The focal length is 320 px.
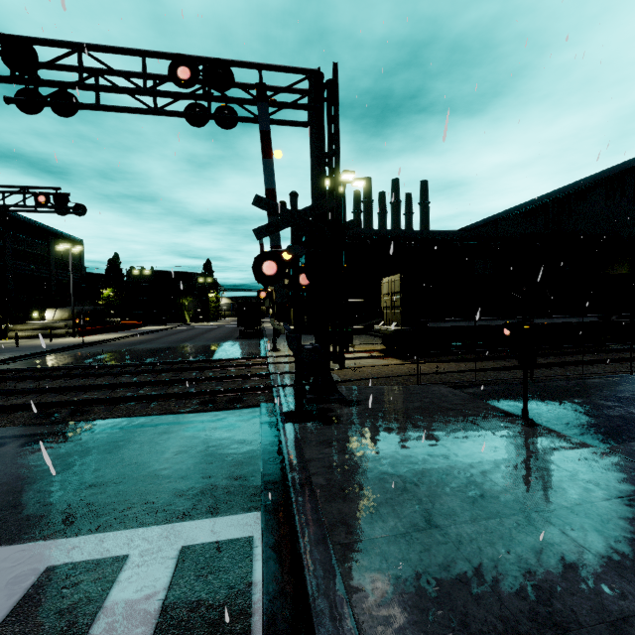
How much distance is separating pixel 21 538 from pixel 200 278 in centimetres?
7936

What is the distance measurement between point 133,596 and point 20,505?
299 centimetres

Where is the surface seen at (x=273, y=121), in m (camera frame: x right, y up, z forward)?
(-1.24, 5.50, 8.91)

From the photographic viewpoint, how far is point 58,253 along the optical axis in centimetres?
4662

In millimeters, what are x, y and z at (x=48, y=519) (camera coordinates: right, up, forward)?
(-3666, -2747, 4320)

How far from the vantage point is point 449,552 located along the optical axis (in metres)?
3.23

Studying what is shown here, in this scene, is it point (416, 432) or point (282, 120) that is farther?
point (282, 120)

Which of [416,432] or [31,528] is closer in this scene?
[31,528]

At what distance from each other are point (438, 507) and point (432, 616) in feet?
4.94

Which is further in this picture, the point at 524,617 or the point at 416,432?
the point at 416,432

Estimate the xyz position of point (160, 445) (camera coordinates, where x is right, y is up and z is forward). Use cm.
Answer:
(-328, -268, 662)

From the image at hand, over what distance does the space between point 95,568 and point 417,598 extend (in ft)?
11.1

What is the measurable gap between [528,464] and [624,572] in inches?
81.4

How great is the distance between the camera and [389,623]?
2.52 m

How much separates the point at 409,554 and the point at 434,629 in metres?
0.76

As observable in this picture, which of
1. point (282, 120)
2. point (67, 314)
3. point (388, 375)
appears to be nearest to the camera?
point (282, 120)

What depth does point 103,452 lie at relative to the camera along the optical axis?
20.8 feet

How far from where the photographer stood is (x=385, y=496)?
4211mm

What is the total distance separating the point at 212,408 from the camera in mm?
8977

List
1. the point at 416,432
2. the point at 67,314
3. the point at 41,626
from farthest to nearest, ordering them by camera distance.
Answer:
the point at 67,314, the point at 416,432, the point at 41,626

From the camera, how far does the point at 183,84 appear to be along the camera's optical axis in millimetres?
7418

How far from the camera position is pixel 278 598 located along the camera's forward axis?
2973mm

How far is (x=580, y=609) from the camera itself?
2.59 m
